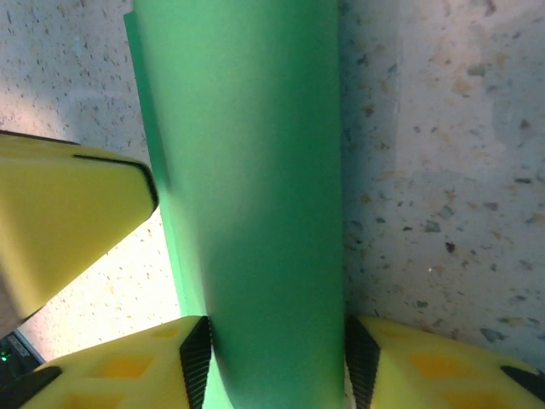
**farther from camera: the point at [88, 332] than the point at [328, 157]? (Y/N)**
Y.

**please estimate depth for the point at [407, 341]
Report lengths in centimetres.**
7.2

**Tell me the distance from the camera to the point at [409, 160]. Report lengths in centimetres.**
7.2

**Range to the paper located at [255, 170] (centimetres)?**
6.7

